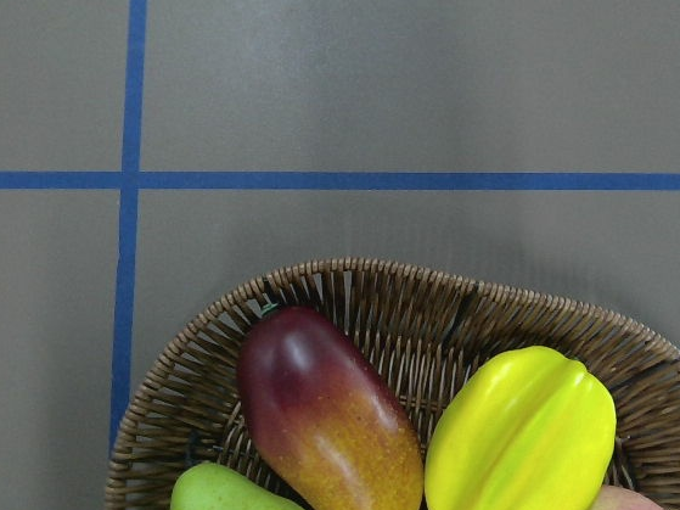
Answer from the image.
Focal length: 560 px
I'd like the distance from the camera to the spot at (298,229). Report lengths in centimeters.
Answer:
36 centimeters
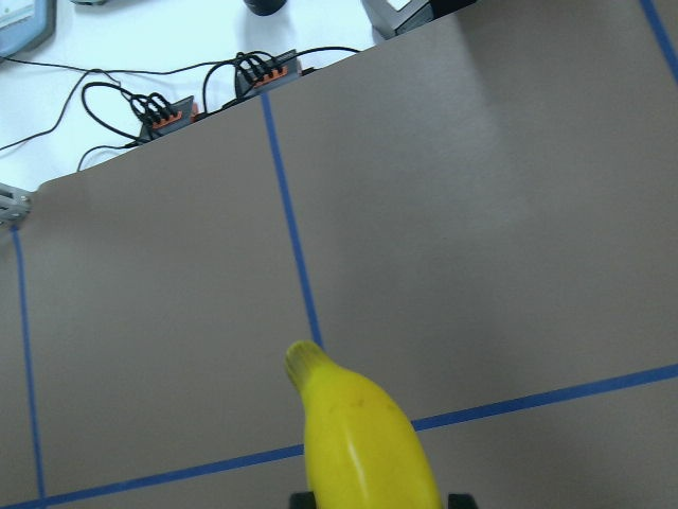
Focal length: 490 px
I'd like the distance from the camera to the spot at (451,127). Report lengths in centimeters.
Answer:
50 centimeters
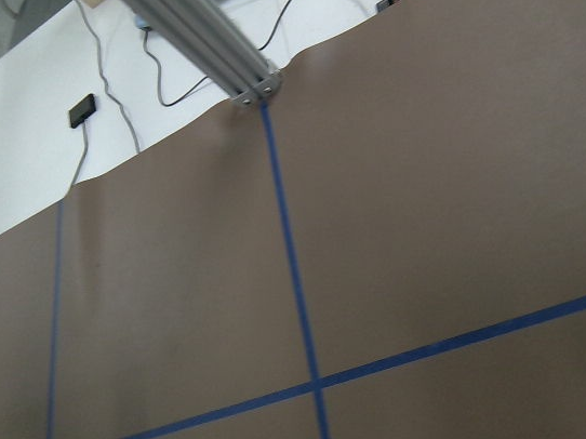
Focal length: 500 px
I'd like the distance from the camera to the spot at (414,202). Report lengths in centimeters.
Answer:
51 centimeters
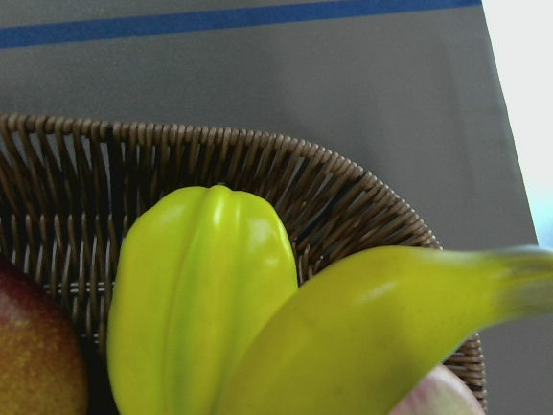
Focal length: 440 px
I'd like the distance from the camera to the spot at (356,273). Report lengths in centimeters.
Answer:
16 centimeters
